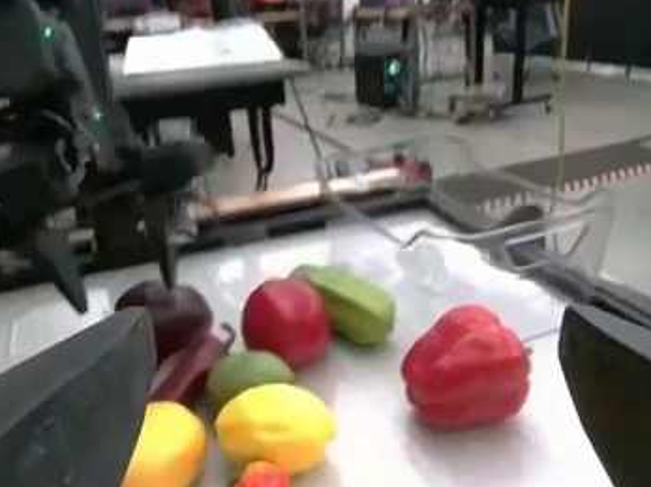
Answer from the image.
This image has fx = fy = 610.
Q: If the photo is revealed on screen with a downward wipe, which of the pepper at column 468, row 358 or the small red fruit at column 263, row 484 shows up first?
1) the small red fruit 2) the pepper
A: 2)
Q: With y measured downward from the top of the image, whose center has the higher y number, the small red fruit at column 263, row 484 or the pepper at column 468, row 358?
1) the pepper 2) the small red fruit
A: 2)
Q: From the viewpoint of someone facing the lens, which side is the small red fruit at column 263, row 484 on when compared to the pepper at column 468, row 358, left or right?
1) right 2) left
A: 1)
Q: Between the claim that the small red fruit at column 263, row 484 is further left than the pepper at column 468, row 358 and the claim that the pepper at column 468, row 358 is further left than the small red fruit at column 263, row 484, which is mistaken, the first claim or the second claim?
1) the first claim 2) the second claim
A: 2)
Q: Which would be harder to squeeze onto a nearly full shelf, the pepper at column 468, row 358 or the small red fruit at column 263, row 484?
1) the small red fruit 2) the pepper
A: 2)
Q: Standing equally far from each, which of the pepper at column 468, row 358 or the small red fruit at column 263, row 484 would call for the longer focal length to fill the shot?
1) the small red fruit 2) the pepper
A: 1)
